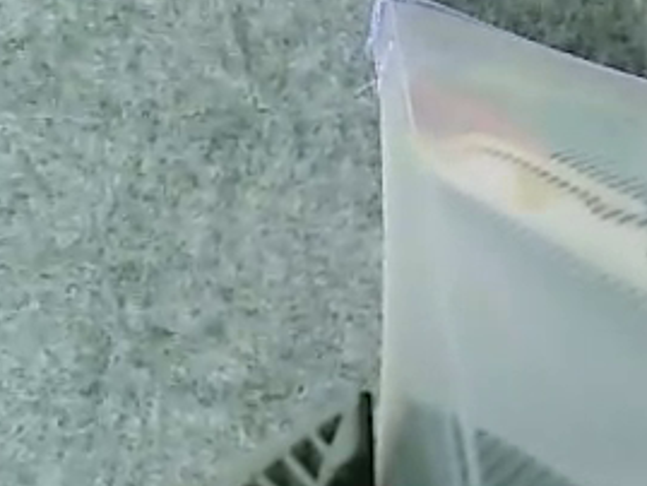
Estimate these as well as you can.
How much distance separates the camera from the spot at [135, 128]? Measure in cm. 27.1
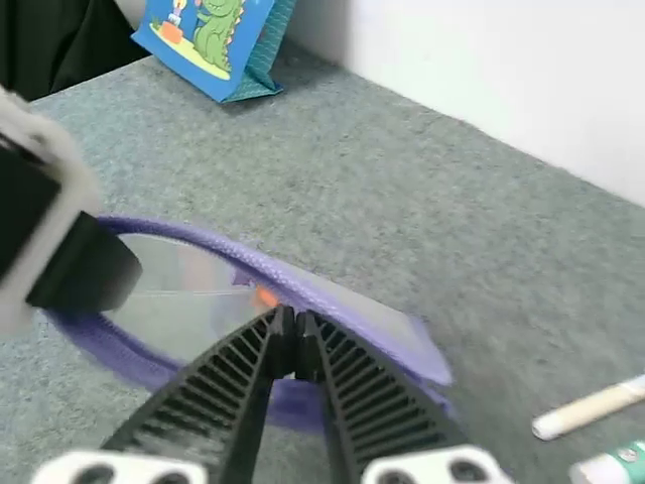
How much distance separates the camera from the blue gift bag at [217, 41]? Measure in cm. 50.9
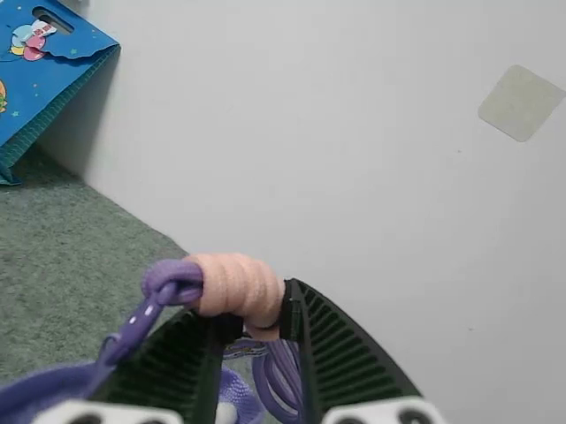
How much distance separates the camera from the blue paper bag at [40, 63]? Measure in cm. 53.9
